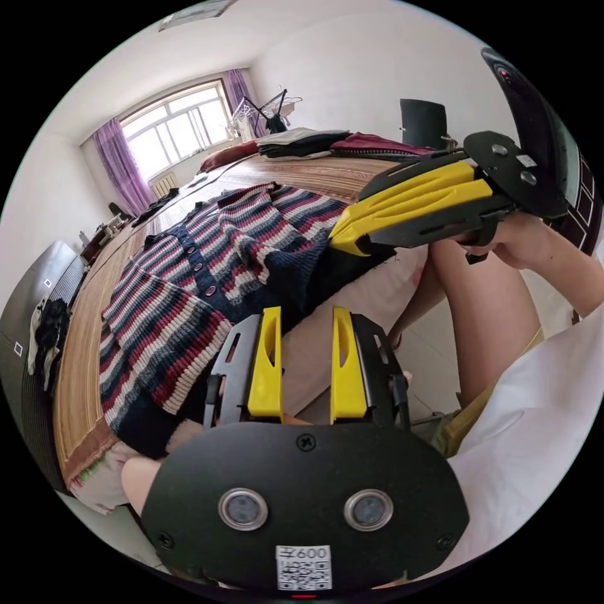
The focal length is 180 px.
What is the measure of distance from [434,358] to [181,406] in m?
1.18

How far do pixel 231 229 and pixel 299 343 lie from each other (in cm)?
33.4

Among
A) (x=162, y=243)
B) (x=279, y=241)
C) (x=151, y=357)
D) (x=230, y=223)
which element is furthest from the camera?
(x=162, y=243)

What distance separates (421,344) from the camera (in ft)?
3.10

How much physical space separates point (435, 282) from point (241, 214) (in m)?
0.65

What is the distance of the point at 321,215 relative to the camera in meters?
0.39

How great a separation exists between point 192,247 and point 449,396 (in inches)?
54.54

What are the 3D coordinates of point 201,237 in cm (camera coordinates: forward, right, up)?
(50.6, -34.6, 22.9)

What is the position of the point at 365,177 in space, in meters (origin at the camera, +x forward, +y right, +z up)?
(0.470, 0.196, 0.421)

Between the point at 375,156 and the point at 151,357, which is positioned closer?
the point at 151,357

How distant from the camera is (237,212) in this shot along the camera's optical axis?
0.48 meters

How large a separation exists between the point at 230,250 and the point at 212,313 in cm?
20.8

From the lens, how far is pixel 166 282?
0.36m

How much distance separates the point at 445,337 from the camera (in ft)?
3.00

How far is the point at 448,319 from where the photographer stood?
97.1 centimetres

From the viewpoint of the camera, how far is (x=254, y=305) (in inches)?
10.92

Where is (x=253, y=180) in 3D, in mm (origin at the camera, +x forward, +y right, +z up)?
(754, -266, 645)

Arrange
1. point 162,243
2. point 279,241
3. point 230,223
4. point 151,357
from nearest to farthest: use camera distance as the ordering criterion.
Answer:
point 151,357 → point 279,241 → point 230,223 → point 162,243

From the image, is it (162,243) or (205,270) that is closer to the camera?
(205,270)

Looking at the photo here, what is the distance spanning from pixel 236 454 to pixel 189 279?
0.44 metres

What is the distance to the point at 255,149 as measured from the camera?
1.52 meters

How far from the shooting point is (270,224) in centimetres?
38.6

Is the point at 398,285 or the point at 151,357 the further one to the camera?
the point at 398,285
